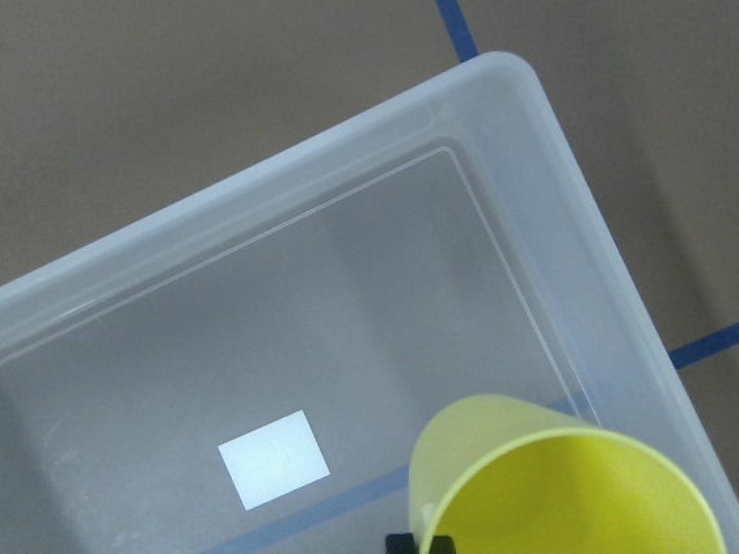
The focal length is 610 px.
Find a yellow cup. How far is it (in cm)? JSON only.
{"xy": [553, 504], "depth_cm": 23.6}
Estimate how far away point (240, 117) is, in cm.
29.1
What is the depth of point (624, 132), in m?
0.30
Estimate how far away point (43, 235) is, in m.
0.29
